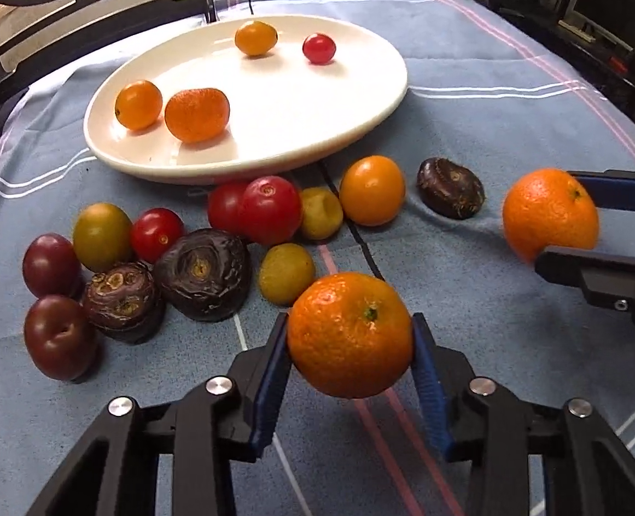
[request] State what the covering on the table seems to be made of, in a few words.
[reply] Woven fabric.
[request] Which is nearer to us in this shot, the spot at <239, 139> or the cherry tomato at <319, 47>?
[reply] The spot at <239, 139>.
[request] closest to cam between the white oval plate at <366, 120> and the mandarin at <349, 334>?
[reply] The mandarin.
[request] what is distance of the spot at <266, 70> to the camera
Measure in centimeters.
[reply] 26.8 cm.
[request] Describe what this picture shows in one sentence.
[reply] Black robot grippers work over a blue striped cloth scattered with small fruits, tomatoes and dark wrinkled items, next to a pale oval plate holding a few more.
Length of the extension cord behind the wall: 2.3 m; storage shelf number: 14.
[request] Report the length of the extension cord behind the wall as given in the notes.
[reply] The extension cord is 2.3 m long.
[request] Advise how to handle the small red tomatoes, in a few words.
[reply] Grip gently to avoid squashing them.
